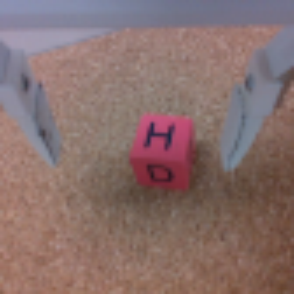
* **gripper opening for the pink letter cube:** 4 cm
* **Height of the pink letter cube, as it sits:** 3 cm
